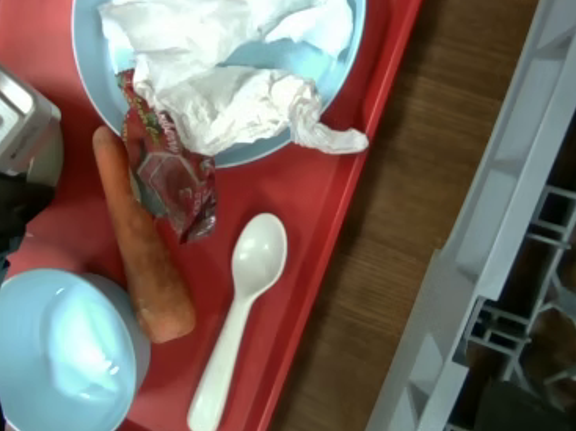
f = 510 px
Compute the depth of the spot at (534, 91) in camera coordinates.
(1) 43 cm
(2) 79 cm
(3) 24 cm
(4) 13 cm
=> 3
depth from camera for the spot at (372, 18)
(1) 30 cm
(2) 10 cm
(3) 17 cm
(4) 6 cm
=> 1
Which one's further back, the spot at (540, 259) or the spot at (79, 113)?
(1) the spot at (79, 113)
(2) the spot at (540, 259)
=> 1
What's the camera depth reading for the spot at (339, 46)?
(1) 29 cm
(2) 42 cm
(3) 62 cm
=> 1
